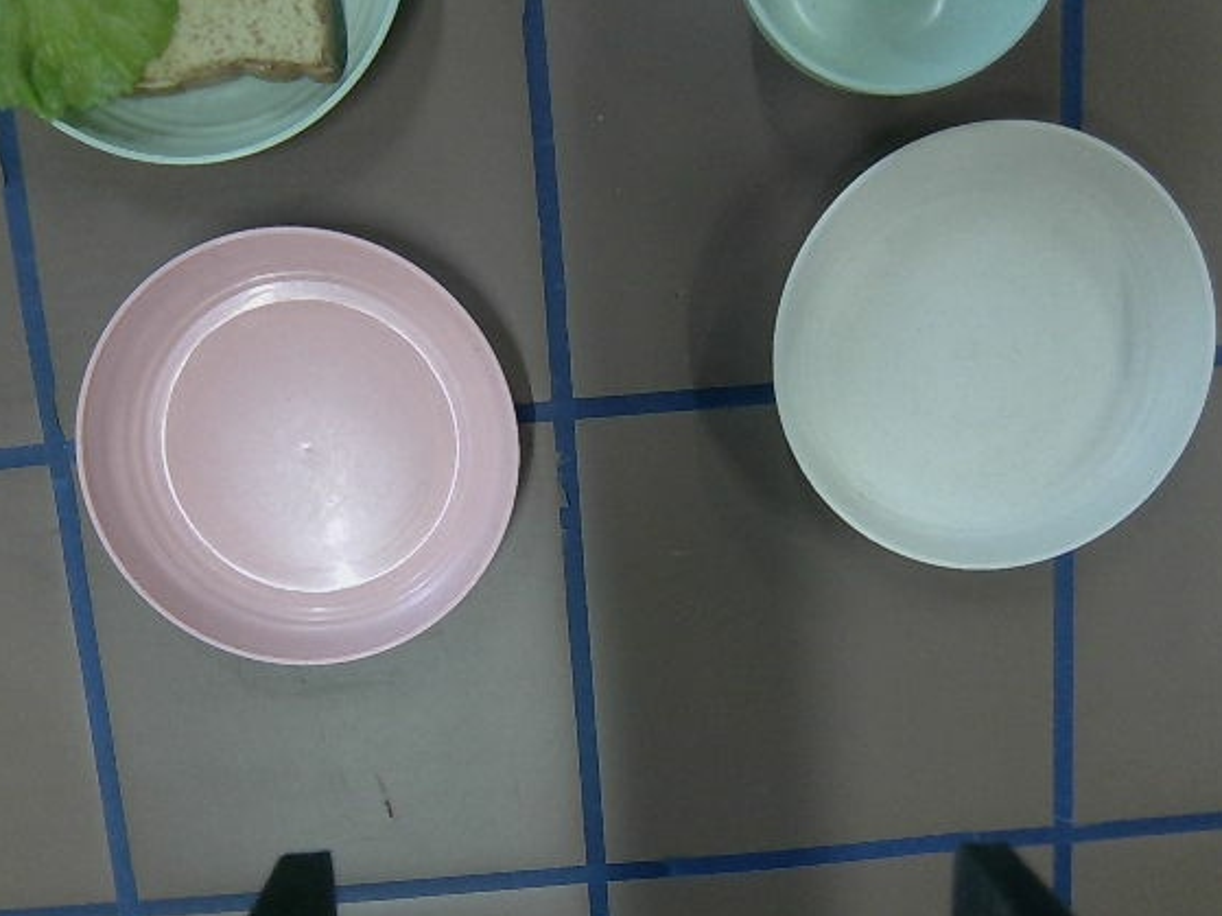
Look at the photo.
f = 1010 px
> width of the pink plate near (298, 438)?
My estimate is 8.0 inches.
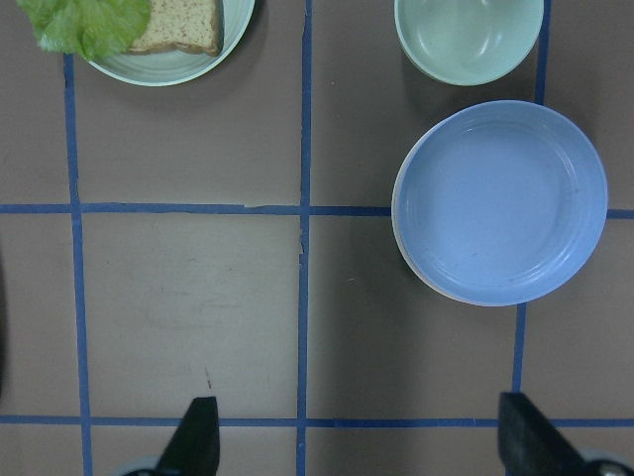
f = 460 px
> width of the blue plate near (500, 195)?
My estimate is 8.5 inches.
